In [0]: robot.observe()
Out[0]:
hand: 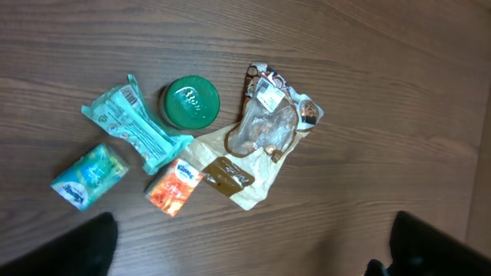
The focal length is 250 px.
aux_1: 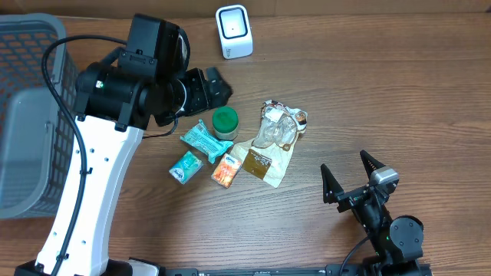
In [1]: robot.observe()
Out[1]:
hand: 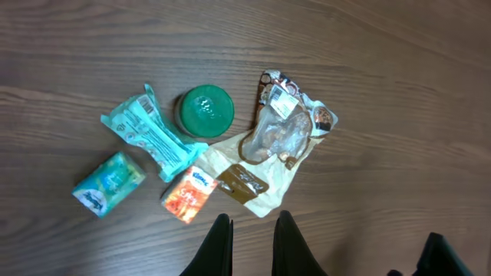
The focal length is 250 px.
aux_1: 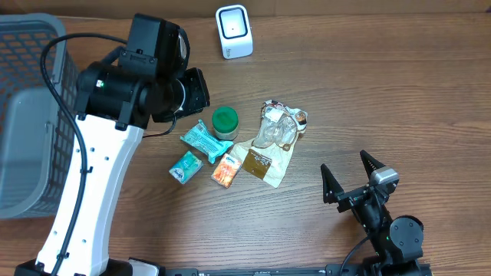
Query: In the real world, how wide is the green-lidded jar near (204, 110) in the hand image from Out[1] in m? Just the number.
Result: 0.069
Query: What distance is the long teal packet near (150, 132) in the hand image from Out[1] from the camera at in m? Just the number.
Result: 0.328
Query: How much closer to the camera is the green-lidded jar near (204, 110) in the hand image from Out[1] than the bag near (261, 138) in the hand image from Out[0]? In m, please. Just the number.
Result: 0.101
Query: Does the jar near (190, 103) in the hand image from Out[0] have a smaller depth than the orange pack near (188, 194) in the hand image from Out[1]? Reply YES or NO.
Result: YES
